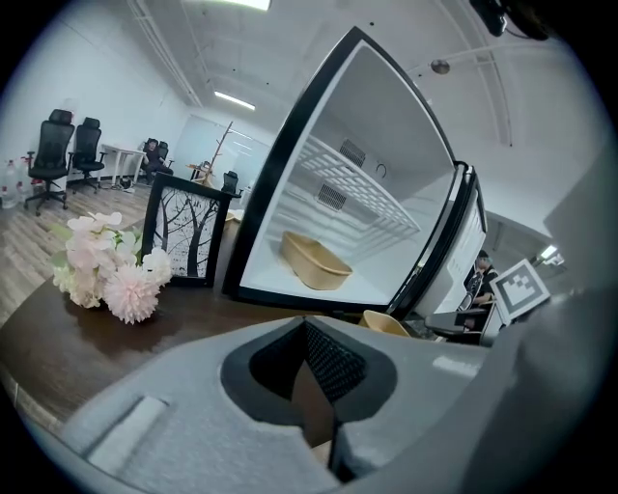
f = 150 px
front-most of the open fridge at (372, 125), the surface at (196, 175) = open fridge at (372, 125)
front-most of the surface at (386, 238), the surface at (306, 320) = surface at (306, 320)
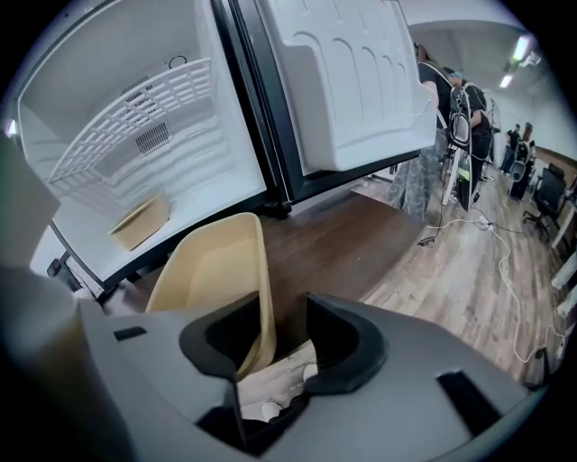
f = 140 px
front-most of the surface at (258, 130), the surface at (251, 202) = surface at (258, 130)
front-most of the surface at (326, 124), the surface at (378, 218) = surface at (326, 124)
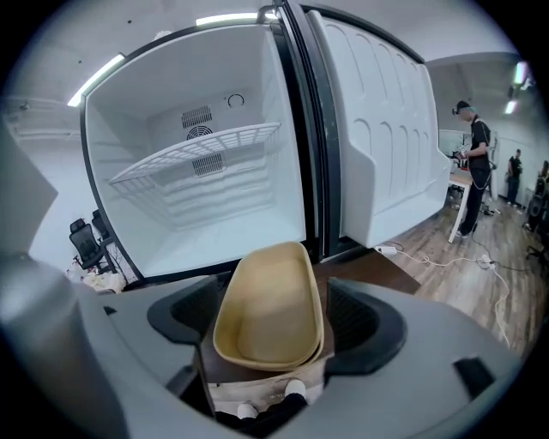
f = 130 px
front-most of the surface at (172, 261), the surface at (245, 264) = surface at (245, 264)
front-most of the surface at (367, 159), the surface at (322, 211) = surface at (367, 159)
